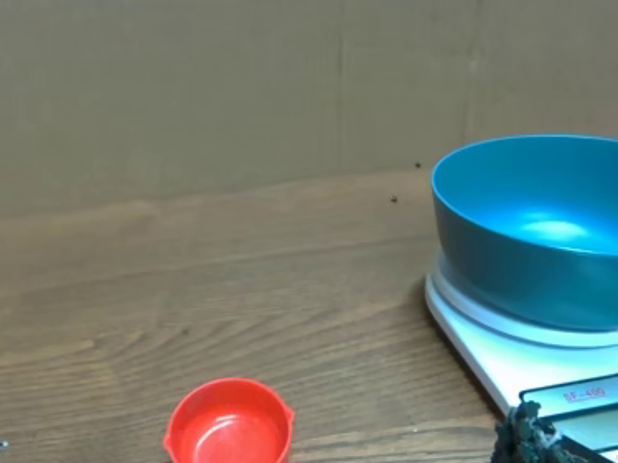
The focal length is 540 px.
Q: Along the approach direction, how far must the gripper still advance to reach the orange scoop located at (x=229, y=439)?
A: Approximately 0.151 m
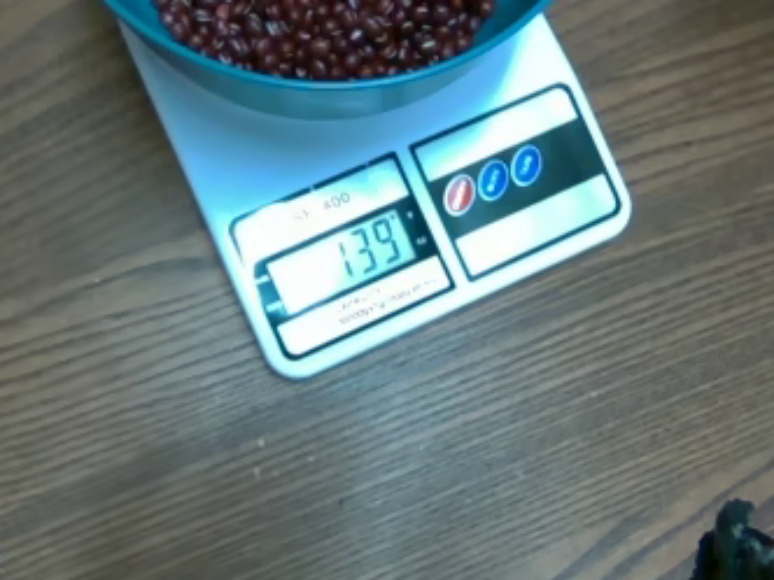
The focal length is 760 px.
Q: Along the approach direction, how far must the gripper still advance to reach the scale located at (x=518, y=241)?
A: Approximately 0.195 m
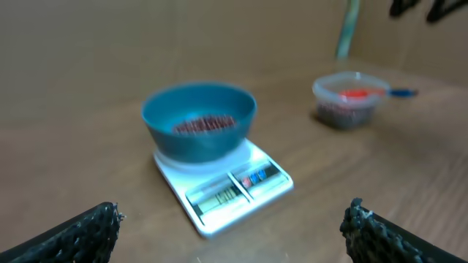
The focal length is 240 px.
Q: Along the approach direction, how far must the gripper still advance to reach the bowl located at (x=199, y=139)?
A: Approximately 0.185 m
